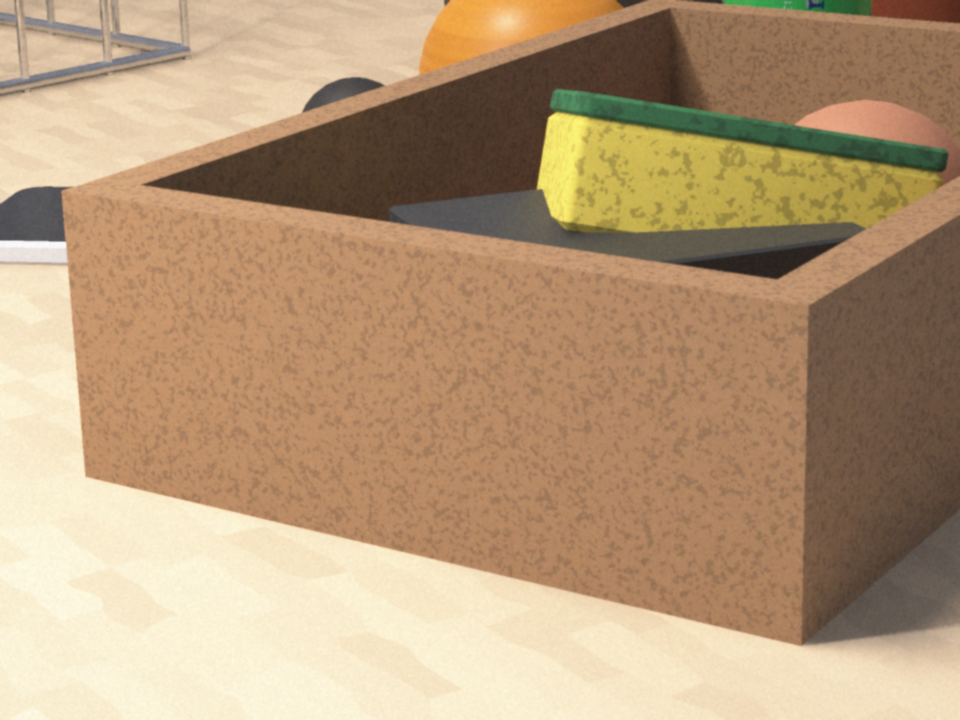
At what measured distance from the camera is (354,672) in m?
0.49

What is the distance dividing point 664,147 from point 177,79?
53.3 cm

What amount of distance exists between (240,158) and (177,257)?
59 mm

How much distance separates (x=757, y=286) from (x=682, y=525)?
55 millimetres

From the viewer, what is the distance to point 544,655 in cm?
49.5

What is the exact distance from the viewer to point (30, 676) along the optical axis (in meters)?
0.49

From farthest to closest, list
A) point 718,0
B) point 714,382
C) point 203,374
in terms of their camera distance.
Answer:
point 718,0, point 203,374, point 714,382

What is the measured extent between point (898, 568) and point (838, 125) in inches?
6.80

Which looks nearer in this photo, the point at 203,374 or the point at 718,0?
the point at 203,374

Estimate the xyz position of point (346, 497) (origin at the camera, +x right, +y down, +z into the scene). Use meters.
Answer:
(-0.031, 0.032, 0.553)

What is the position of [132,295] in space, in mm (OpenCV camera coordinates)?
(-84, -16, 573)

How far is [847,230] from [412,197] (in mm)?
151

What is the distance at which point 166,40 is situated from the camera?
1.17m

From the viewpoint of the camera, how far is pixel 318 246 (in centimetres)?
53.7

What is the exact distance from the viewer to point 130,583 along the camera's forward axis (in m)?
0.54

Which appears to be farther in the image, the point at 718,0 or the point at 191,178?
the point at 718,0

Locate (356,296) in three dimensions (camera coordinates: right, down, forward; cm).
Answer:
(-2.8, -1.4, 53.5)

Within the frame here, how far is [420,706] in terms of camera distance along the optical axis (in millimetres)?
474

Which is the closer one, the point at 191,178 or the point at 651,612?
the point at 651,612

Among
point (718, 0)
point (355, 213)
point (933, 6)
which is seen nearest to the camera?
point (355, 213)

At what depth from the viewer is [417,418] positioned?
53.5cm

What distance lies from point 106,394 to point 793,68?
0.961 feet

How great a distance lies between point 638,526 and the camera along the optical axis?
1.673 ft
